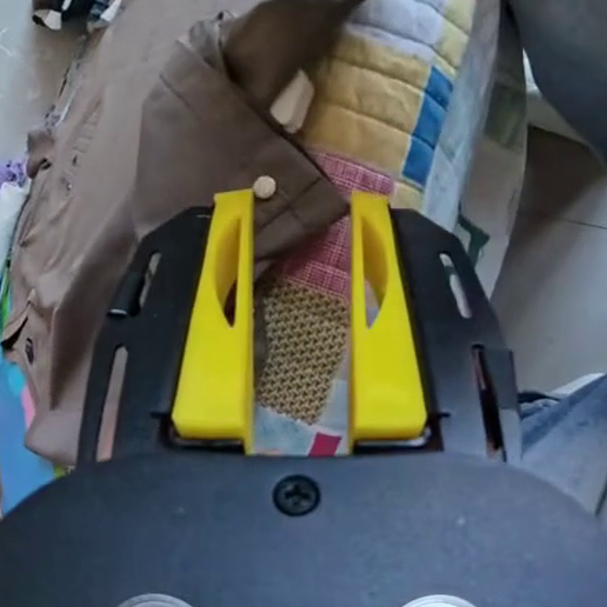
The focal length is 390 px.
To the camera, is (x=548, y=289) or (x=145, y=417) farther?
(x=548, y=289)

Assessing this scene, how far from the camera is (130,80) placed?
354 mm

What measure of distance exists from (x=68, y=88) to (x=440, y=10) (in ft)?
3.06

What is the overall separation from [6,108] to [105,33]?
457 millimetres

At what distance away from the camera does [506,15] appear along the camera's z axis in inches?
10.38

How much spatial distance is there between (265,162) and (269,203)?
23 mm

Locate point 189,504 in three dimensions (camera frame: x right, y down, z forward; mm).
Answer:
(-16, 30, 54)

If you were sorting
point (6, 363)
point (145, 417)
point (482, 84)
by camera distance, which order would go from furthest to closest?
point (6, 363) > point (482, 84) > point (145, 417)

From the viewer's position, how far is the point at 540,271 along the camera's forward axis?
573 millimetres

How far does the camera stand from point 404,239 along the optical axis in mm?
98

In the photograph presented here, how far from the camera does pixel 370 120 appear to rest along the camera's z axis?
20.4cm

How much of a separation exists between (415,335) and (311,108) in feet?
0.56

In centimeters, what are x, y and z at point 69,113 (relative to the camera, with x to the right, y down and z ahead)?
(-41.6, -30.3, 54.6)

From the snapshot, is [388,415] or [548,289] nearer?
[388,415]

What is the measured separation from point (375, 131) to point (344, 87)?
32 millimetres

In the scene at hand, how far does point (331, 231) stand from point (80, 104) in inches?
21.68

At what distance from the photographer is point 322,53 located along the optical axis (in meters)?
0.20

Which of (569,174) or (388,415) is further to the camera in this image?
(569,174)

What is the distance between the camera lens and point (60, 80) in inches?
31.59

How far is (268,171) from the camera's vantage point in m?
0.20

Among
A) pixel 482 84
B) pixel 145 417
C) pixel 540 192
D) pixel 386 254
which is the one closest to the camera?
pixel 145 417

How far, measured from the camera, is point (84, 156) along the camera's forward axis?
1.325ft

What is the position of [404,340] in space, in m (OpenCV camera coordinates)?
(0.021, 0.008, 0.080)
